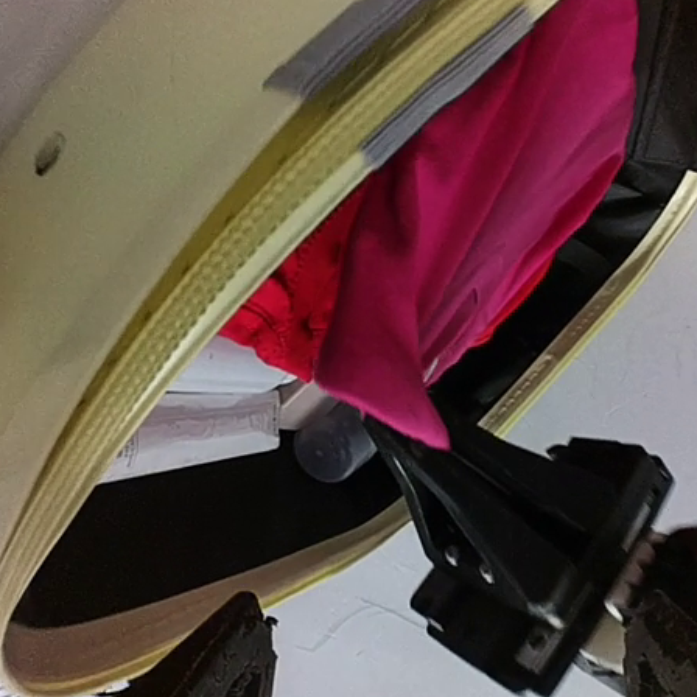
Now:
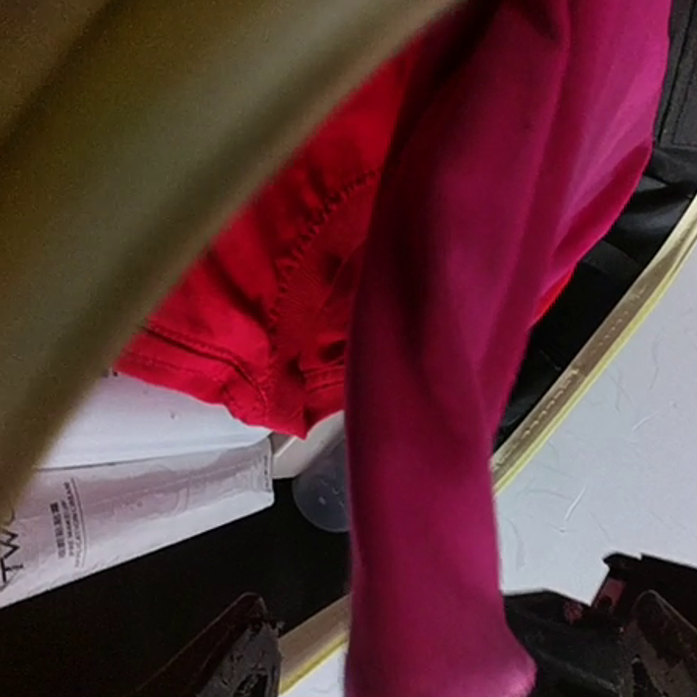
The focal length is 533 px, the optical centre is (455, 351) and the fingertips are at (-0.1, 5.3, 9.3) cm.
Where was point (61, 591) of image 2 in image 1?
[111, 491]
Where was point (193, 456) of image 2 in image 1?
[220, 396]
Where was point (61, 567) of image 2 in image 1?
[117, 465]
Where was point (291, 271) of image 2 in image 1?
[307, 253]
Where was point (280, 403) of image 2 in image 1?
[294, 349]
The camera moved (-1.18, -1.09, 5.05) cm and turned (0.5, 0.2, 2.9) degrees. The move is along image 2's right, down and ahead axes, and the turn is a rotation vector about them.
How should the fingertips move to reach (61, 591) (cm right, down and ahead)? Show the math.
In image 1: (111, 491)
Lens distortion: too large to triangulate
Estimated depth ≈ 12.0 cm
Right of the camera ≈ -12.1 cm
Down from the camera ≈ 7.4 cm
From the fingertips = (right, down, depth) − fingertips = (-12.1, 7.4, 12.0) − (-0.1, 5.3, 9.3) = (-12.0, 2.1, 2.7) cm
Is that point where the fingertips would close? no
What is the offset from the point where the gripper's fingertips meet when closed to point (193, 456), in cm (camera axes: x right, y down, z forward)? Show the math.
In image 1: (220, 396)
Lens distortion: too large to triangulate
Estimated depth ≈ 17.6 cm
Right of the camera ≈ -9.6 cm
Down from the camera ≈ 3.8 cm
From the fingertips = (right, down, depth) − fingertips = (-9.6, 3.8, 17.6) − (-0.1, 5.3, 9.3) = (-9.5, -1.5, 8.3) cm
Is that point where the fingertips would close? no
